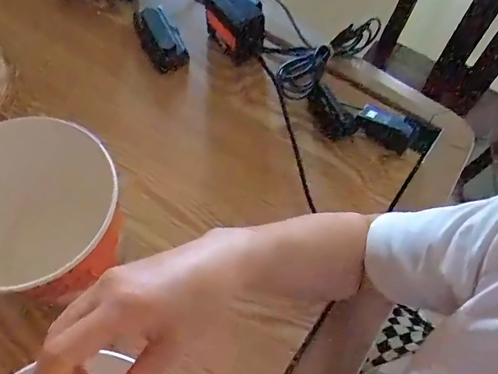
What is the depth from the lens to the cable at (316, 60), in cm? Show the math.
Edges: (279, 83), (381, 24)
Physical size across the view ≈ 16.6 cm
Apparent size = √((381 − 279)² + (83 − 24)²) = 118 px
Focal length ≈ 450 px
Distance = focal length × physical size / apparent size = 450 × 16.6 / 118 = 63.3 cm
